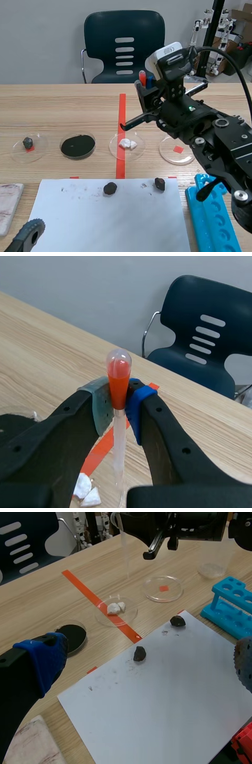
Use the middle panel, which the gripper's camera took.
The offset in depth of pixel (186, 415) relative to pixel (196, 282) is -45.9 cm.
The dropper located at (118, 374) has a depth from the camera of 9.0 cm.
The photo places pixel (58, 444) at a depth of 7.3 cm.
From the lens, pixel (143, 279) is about 86.8 cm away.
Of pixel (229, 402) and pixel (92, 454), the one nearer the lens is pixel (92, 454).
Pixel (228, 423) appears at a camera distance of 34.4 cm.
